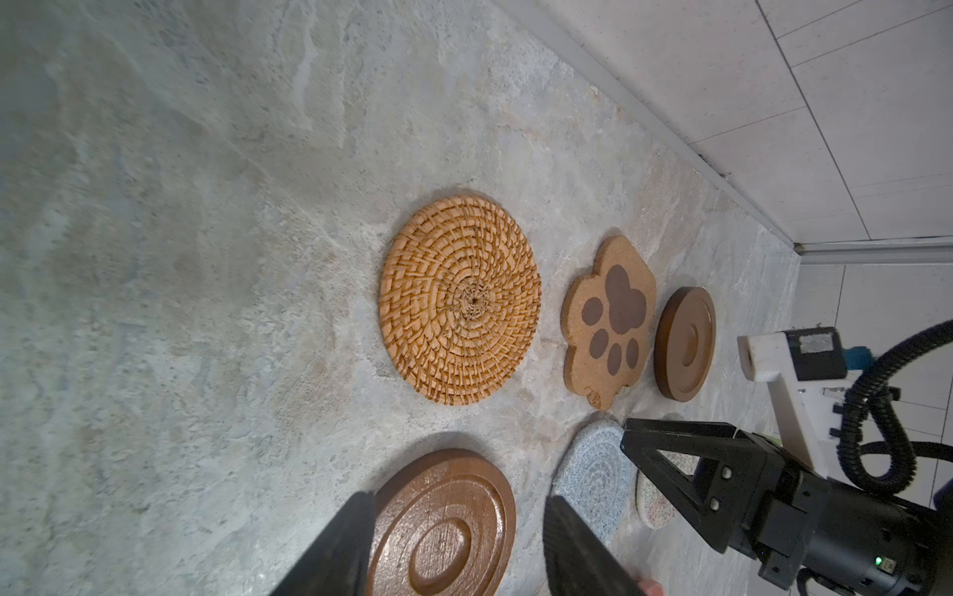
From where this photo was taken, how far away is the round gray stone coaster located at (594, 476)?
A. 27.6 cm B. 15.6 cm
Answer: A
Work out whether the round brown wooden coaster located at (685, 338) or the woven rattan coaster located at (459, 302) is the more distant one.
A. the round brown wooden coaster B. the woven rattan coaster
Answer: A
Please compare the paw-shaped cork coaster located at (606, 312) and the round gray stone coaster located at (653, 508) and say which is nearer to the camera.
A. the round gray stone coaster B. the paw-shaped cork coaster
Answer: B
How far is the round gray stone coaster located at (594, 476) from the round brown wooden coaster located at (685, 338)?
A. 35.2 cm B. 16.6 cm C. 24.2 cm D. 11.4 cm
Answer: B
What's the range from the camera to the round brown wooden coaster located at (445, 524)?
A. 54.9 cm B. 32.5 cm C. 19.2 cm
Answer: C
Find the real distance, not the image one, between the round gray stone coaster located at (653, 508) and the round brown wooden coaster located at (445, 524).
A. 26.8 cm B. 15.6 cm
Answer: A
